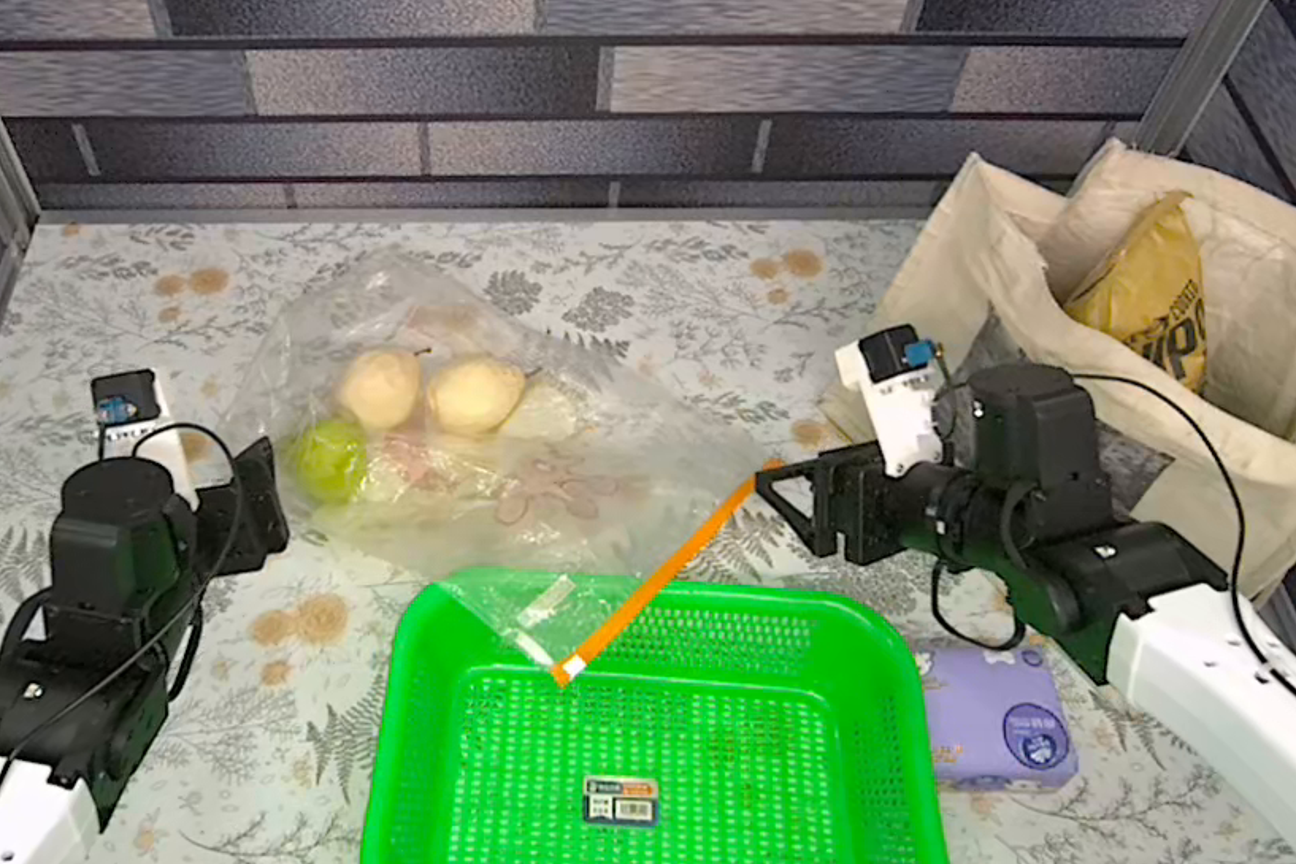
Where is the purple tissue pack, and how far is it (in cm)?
(1001, 715), 82.8 cm
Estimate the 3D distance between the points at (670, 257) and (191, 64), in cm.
52.0
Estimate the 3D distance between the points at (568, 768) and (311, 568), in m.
0.272
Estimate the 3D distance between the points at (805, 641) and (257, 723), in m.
0.425
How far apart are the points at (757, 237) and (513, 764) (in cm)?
61.2
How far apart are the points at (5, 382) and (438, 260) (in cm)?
43.7
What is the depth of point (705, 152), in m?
1.220
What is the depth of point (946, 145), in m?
1.212
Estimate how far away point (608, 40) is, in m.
1.118
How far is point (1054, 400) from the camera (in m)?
0.629
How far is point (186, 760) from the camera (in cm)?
87.6
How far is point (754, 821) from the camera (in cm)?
84.0
